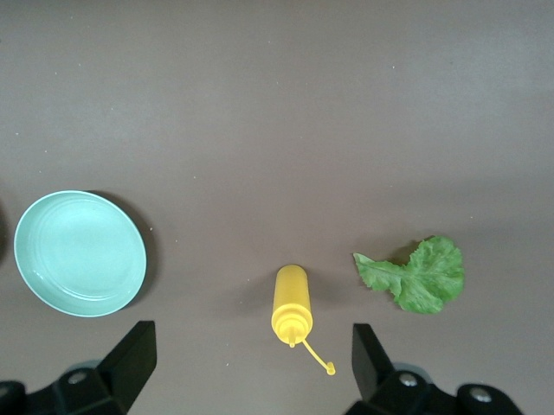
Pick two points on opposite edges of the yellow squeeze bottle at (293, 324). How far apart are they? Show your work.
Physical size ≈ 4.6 cm
Opposite edges: (273, 331), (312, 319)
Size in pixels = √((312 - 273)² + (331 - 319)²) = 41 px
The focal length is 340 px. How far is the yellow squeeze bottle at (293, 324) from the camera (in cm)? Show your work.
Distance from the camera = focal length · physical size / size in pixels = 340 · 4.6 / 41 = 38.1 cm
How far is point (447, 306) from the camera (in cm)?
52.0
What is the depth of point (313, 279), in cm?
51.8
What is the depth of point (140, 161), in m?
0.489
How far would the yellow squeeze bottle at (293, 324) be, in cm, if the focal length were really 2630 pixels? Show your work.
Distance from the camera = focal length · physical size / size in pixels = 2630 · 4.6 / 41 = 295.1 cm
